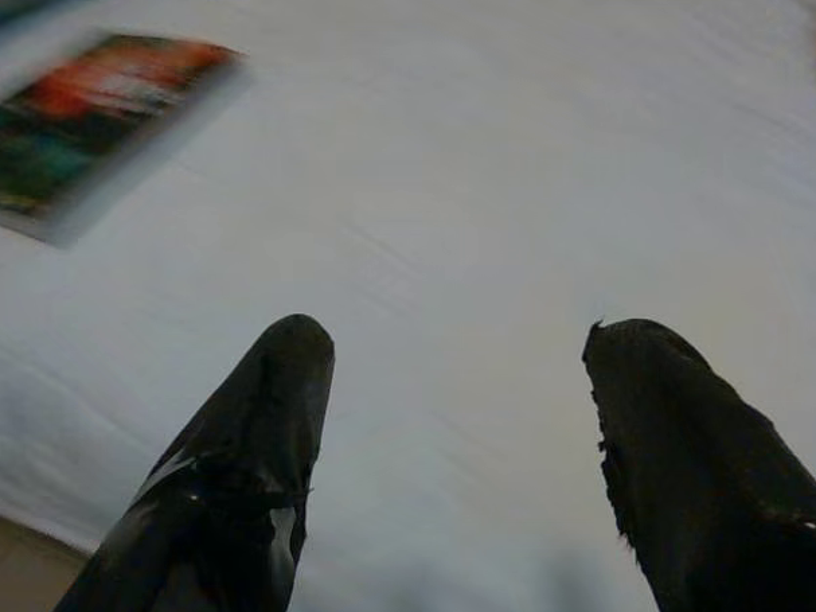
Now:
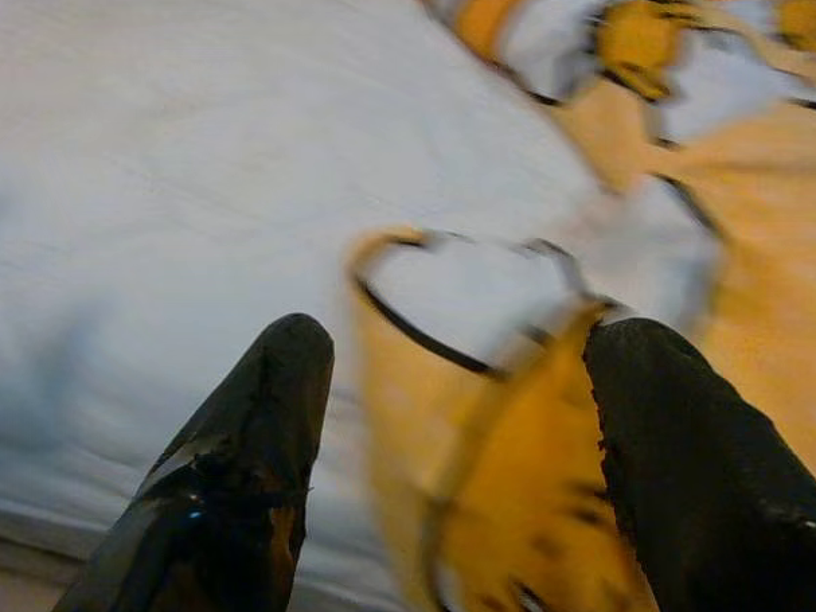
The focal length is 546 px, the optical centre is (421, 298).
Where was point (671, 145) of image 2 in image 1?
out of view
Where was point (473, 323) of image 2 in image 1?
out of view
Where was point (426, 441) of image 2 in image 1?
out of view
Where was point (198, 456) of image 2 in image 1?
on the gripper
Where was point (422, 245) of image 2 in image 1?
out of view
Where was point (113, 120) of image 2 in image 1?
hidden
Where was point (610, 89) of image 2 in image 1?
out of view
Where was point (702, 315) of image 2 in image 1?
out of view
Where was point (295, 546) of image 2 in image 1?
on the gripper
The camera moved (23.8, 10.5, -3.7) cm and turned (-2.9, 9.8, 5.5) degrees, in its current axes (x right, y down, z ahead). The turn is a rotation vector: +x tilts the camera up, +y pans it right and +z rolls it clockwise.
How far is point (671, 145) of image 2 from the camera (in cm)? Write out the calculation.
Same point in image 1: out of view, so can't triangulate
Depth: about 33.3 cm
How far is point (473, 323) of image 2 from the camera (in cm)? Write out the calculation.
Same point in image 1: out of view, so can't triangulate
Depth: about 24.7 cm
